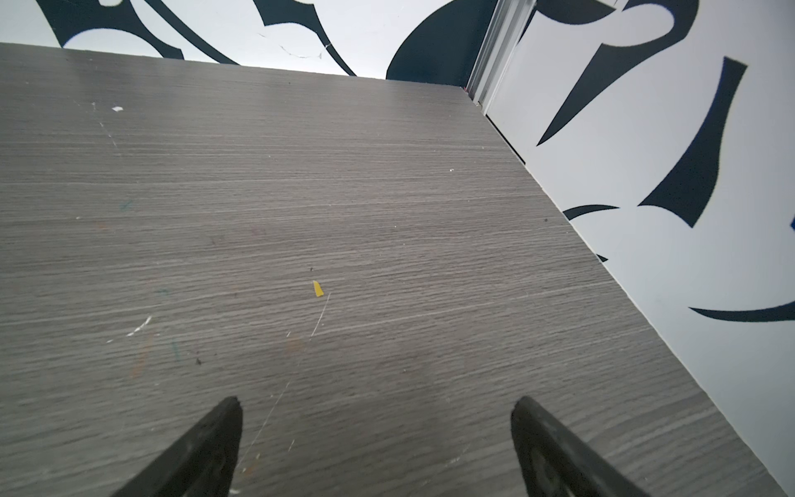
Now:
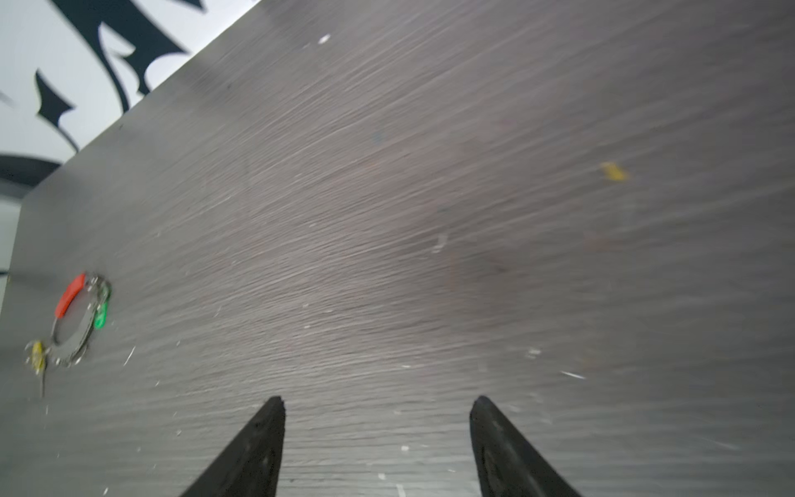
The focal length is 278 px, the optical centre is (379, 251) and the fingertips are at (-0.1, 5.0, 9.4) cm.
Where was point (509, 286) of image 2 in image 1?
[199, 382]
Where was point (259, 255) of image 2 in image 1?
out of view
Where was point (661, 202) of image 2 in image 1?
[340, 317]
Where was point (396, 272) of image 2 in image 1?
[56, 356]
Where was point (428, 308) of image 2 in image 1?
[83, 409]
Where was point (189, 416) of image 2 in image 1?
out of view
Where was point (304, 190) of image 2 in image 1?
out of view
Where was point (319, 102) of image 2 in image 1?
[72, 150]
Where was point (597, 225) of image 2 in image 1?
[295, 328]
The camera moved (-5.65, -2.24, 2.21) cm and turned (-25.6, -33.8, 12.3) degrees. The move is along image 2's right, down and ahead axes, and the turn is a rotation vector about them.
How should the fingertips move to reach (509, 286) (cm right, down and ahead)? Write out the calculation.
Match in image 1: (199, 382)
Lens distortion: small
With the camera's turn undone = (199, 382) rotated by (25.6, 33.8, -12.3) degrees = (403, 250)
Disparity in x = 403 - 509 = -106 px
Pixels from centre = 403 - 379 = 24 px
Depth = (focal length * move right - pixels from centre * move ahead) / disparity = (278 * (-5.65) - 24 * 2.21) / (-106) = (-1570.7 - 53.04) / (-106) = -1623.74 / (-106) = 15.3 cm
Right of the camera = (x - centre x) * depth / focal length = (509 - 379) * 15.3 / 278 = 7.2 cm
Down from the camera = (y - centre y) * depth / focal length = (286 - 251) * 15.3 / 278 = 1.9 cm
Offset = (right, down, depth) - fingertips = (7.2, 1.9, 15.3) - (-0.1, 5.0, 9.4) = (7.3, -3.1, 5.9) cm
Would closing now pinch that exact spot? no
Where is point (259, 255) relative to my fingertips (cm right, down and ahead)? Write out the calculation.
Match in image 1: out of view, so can't triangulate
Depth by eye ≈ 23.7 cm
Right of the camera = (x - centre x) * depth / focal length = (259 - 379) * 23.7 / 278 = -10.2 cm
Down from the camera = (y - centre y) * depth / focal length = (255 - 251) * 23.7 / 278 = 0.3 cm
Offset = (right, down, depth) - fingertips = (-10.2, 0.3, 23.7) - (-0.1, 5.0, 9.4) = (-10.1, -4.7, 14.3) cm
Would closing now pinch that exact spot? no
